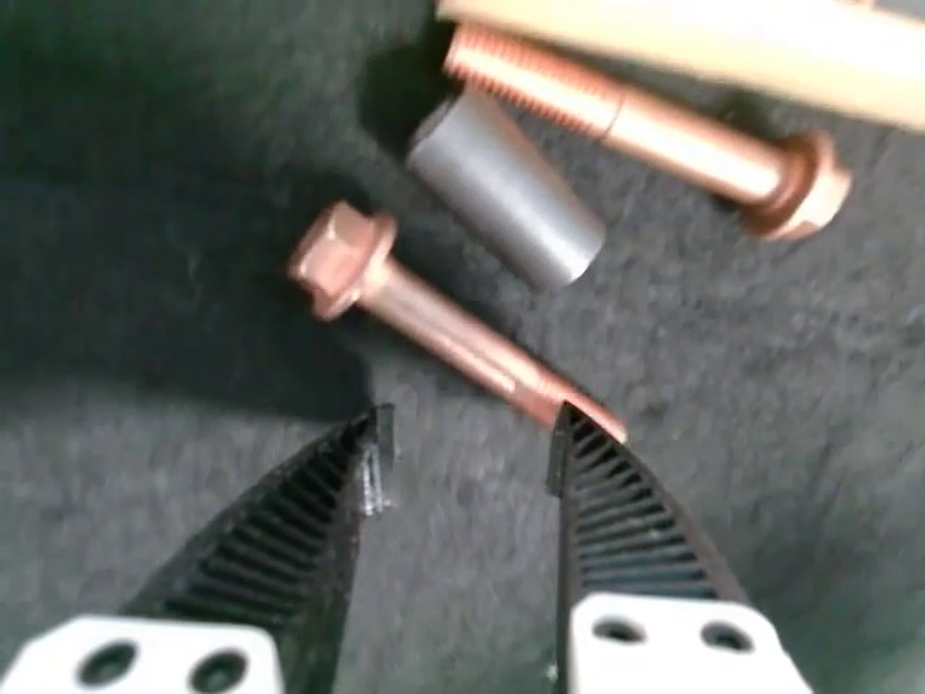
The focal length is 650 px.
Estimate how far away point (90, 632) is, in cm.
7.2
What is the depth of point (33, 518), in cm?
12.4
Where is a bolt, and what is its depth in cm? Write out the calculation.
Pixel: (791, 184)
Edge pixels: (485, 90), (843, 200)
Size in the image = sqrt((843 - 485)^2 + (200 - 90)^2) = 375 px
Physical size: about 7.0 cm
Distance from the camera = focal length * physical size / size in the image = 650 * 7.0 / 375 = 12.1 cm
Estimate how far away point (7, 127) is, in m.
0.108
